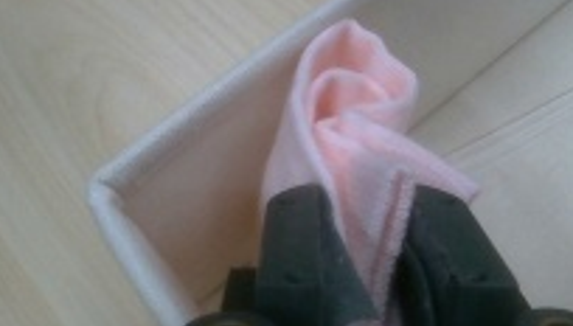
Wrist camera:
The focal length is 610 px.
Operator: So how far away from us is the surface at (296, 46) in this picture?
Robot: Somewhere near 11.3 centimeters.
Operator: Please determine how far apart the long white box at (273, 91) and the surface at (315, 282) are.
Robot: I'd say 5.4 centimeters.
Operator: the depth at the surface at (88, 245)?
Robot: Roughly 21.8 centimeters.
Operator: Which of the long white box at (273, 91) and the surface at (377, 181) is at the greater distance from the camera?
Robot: That would be the long white box at (273, 91).
